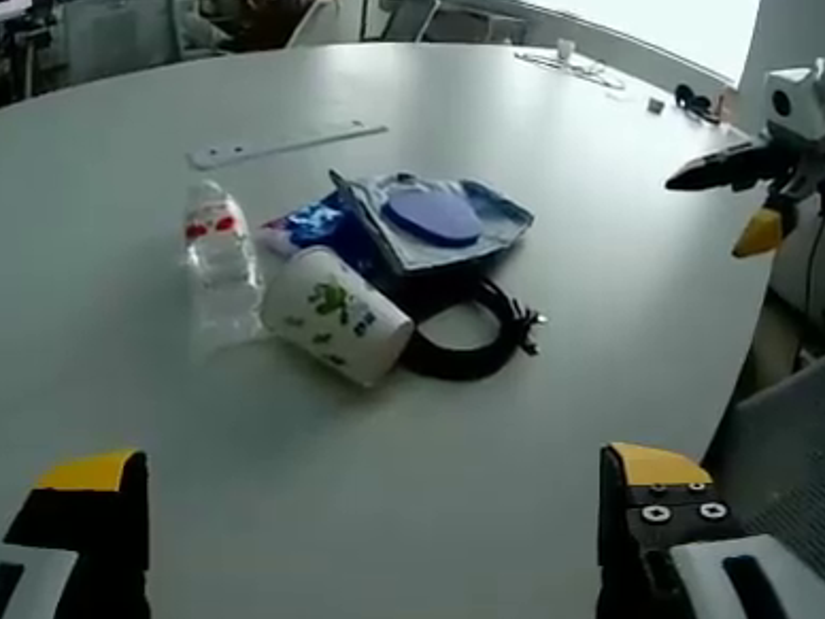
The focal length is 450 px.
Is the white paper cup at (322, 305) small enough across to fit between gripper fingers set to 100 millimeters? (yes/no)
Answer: Yes
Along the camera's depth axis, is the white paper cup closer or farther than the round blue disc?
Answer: Closer
